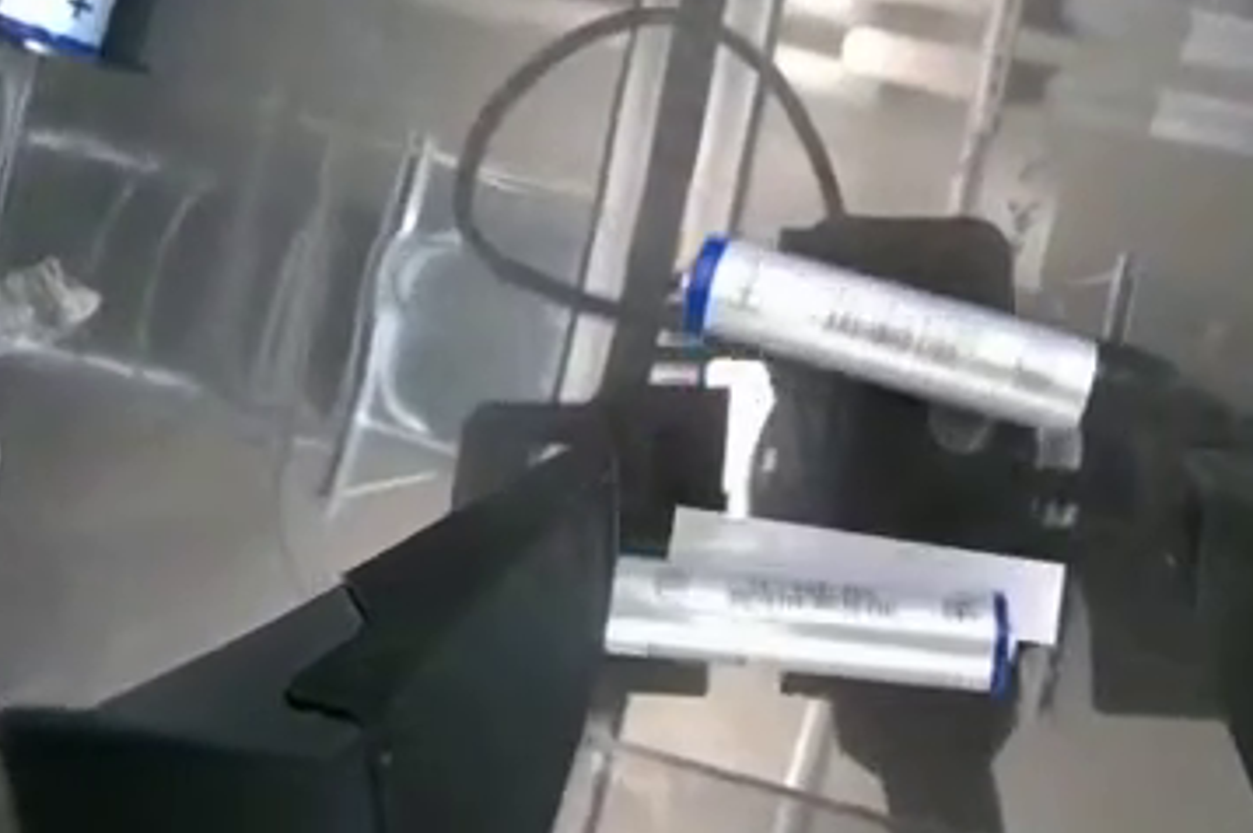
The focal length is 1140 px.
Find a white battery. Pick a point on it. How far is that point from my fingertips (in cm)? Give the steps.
Where the fingertips would meet: pixel (903, 512), depth ≈ 11.0 cm
White battery: pixel (915, 341), depth ≈ 11.9 cm
Ahead = object depth − fingertip depth = 11.9 − 11.0 = 0.9 cm
Right of the fingertips ≈ 0.2 cm
Down from the fingertips ≈ -1.6 cm
Straight-line distance = √(ahead² + right² + down²) = √(0.9² + 0.2² + (-1.6)²) = 1.8 cm
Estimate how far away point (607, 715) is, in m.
0.132
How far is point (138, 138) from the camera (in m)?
0.134
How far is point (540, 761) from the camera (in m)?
0.085
